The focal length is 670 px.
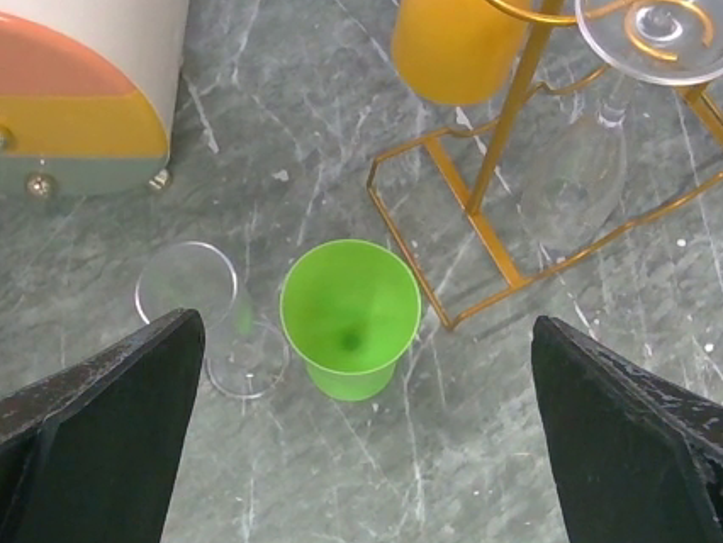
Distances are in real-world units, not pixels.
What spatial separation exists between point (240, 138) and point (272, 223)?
0.300 ft

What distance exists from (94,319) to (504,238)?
0.359m

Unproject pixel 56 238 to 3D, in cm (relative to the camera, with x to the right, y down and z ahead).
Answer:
(-26.7, -2.9, 58.3)

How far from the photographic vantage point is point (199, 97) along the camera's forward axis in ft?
2.061

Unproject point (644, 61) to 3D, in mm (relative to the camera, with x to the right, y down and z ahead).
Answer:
(106, -79, 245)

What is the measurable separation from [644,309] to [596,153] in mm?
255

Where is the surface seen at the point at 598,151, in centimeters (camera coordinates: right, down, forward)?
(13.0, -6.6, 36.0)

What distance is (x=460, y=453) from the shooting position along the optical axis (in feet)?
1.743

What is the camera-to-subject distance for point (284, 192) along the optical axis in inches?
23.56

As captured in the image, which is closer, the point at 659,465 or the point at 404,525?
the point at 659,465

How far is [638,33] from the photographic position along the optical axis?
0.822 ft

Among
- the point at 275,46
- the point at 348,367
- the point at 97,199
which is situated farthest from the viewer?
the point at 275,46

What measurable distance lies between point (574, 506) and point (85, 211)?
1.820 feet

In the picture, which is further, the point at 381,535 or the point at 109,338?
the point at 109,338

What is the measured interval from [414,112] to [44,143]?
321mm

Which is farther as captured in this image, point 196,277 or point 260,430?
point 260,430

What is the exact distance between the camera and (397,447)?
53.2 cm

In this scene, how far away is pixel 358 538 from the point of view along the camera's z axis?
51.2 cm

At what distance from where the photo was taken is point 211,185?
60.0 centimetres

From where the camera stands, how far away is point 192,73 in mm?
636

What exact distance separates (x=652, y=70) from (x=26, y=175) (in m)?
0.478

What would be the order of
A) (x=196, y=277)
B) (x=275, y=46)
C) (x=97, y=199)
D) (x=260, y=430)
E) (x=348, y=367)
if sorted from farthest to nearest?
(x=275, y=46) > (x=97, y=199) > (x=260, y=430) > (x=348, y=367) > (x=196, y=277)

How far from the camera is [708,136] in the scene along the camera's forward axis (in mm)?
621
